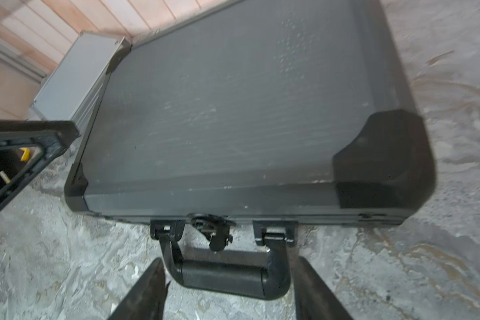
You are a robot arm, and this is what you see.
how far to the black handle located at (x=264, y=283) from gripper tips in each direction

3.0 cm to the right, 10.9 cm down, 6.7 cm forward

